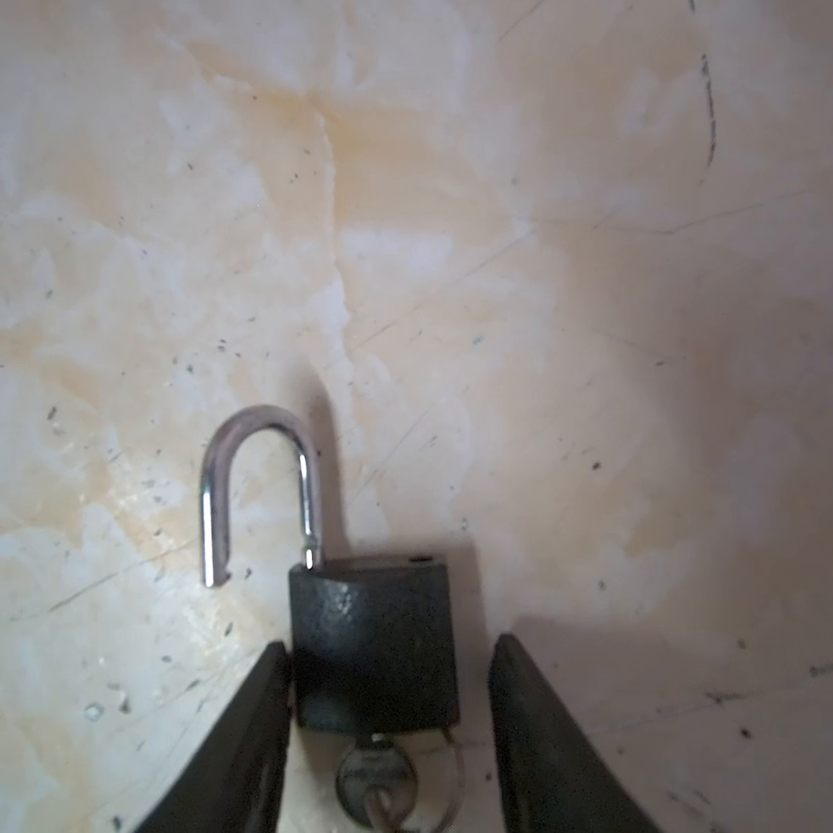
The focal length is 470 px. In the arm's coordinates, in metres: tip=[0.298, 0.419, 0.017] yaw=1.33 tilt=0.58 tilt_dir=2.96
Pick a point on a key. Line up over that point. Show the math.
Key: at (371, 782)
Going straight down, the gripper lands at: (379, 673)
Offset right in the image ≈ -0.002 m
Offset up in the image ≈ -0.019 m
Image right, in the arm's axes = (cos(yaw), sin(yaw)) = (cos(1.33), sin(1.33)) = (0.238, 0.971)
Image up, in the arm's axes = (-sin(yaw), cos(yaw)) = (-0.971, 0.238)
Move = offset right · image right + offset up · image up = -0.002 · (0.238, 0.971) + (-0.019) · (-0.971, 0.238) = (0.018, -0.006) m
New position = tip + move = (0.298, 0.419) + (0.018, -0.006) = (0.316, 0.413) m
Distance to move = √(0.018² + (-0.006)²) = 0.019 m
Already lined up (within 0.02 m)? 0.019 < 0.02, so yes
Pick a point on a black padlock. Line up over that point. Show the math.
Black padlock: at (374, 643)
Going straight down, the gripper lands at: (379, 673)
Offset right in the image ≈ 0.000 m
Offset up in the image ≈ 0.008 m
Image right, in the arm's axes = (cos(yaw), sin(yaw)) = (cos(1.33), sin(1.33)) = (0.238, 0.971)
Image up, in the arm's axes = (-sin(yaw), cos(yaw)) = (-0.971, 0.238)
Move = offset right · image right + offset up · image up = 0.000 · (0.238, 0.971) + 0.008 · (-0.971, 0.238) = (-0.008, 0.002) m
New position = tip + move = (0.298, 0.419) + (-0.008, 0.002) = (0.290, 0.421) m
Distance to move = √((-0.008)² + 0.002²) = 0.008 m
Already lined up (within 0.02 m)? 0.008 < 0.02, so yes
